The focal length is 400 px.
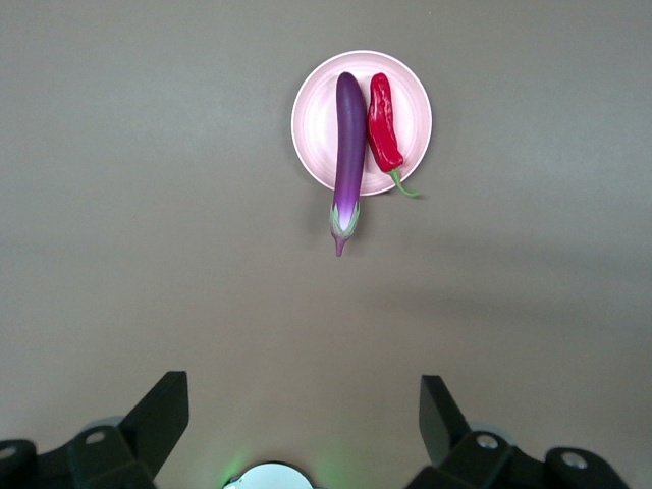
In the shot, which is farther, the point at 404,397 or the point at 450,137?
the point at 404,397

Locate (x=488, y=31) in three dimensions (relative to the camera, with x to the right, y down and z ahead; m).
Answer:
(0.225, -0.308, 0.553)

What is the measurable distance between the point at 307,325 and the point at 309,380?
0.323ft

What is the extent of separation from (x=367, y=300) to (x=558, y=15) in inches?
19.33

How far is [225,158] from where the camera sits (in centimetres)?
60.1

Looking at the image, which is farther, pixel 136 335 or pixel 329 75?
pixel 136 335

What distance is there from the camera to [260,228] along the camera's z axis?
620 millimetres

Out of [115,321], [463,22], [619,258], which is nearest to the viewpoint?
[463,22]

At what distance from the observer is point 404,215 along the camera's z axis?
60.7cm

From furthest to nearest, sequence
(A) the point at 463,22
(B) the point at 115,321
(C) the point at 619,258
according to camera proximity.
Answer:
(B) the point at 115,321
(C) the point at 619,258
(A) the point at 463,22

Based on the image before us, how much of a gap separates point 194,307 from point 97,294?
6.46 inches

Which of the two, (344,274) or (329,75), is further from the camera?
(344,274)

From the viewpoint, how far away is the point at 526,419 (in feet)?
2.171

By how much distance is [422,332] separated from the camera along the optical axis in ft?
2.102

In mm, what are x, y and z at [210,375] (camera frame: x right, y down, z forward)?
(-203, 216, 671)

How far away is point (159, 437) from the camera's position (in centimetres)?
12.6

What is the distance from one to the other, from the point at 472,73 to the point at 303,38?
24.9 centimetres

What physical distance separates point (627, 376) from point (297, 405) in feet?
1.788

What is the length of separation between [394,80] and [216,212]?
330mm

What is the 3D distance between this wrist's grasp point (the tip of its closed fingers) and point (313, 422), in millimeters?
568

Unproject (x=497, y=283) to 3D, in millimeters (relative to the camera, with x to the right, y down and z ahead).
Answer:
(265, 55, 620)

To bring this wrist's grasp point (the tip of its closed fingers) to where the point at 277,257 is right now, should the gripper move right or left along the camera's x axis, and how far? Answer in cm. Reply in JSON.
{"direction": "left", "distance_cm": 7.1}

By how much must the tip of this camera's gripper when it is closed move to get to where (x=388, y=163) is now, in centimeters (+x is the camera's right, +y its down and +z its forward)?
(9.3, -18.2, 38.9)

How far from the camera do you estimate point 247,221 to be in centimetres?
61.8

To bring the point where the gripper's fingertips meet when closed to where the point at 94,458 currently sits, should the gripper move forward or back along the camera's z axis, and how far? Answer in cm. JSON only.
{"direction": "back", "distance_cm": 6.9}

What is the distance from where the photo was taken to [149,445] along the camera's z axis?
11.9cm

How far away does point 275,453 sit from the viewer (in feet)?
2.282
